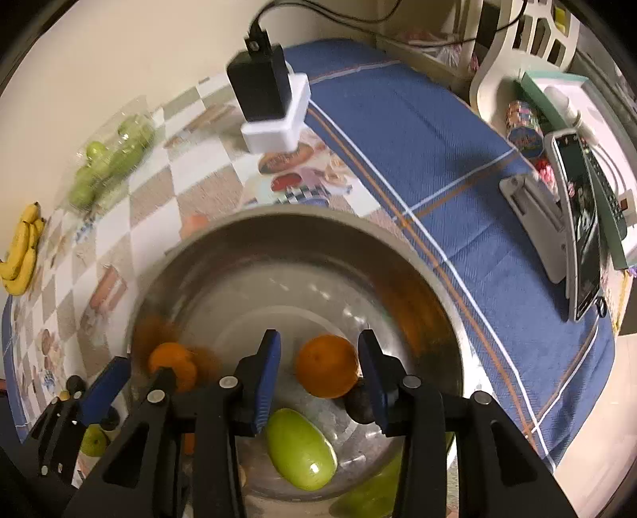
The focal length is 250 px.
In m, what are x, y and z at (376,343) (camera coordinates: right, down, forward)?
(0.026, 0.031, 0.103)

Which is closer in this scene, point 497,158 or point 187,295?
point 187,295

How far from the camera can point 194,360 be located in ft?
0.472

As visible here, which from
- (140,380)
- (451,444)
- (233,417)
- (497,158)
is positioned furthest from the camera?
(497,158)

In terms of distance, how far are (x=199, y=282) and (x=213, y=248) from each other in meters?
0.030

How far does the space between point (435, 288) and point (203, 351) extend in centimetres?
16.1

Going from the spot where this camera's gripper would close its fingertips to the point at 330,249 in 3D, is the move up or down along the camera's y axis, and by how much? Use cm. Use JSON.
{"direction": "up", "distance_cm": 5.3}

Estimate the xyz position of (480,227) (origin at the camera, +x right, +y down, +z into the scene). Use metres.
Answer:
(0.135, -0.038, 0.168)

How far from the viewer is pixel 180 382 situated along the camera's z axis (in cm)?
13.0

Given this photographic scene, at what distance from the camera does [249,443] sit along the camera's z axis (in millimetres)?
139

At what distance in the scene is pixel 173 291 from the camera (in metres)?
0.158

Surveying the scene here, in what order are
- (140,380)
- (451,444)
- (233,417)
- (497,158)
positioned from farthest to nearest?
(497,158)
(140,380)
(451,444)
(233,417)

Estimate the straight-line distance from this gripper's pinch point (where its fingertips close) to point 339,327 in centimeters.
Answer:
3.1

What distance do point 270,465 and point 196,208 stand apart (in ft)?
0.725

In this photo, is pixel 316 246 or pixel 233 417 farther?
pixel 316 246

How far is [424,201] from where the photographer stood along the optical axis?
179 millimetres

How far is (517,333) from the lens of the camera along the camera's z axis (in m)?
0.139

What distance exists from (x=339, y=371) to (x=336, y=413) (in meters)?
0.048

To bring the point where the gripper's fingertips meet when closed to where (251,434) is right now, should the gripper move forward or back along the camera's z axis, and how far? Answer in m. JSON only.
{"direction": "back", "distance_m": 0.064}

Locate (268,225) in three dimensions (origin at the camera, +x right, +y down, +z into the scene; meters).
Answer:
(-0.032, -0.032, 0.156)

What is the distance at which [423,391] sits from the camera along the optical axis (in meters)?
0.070

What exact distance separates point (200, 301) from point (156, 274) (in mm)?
40

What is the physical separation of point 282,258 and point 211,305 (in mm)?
64

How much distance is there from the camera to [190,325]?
0.542 ft

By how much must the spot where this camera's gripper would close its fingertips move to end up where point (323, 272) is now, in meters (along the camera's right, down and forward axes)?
(0.003, -0.038, 0.036)

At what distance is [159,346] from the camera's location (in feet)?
0.455
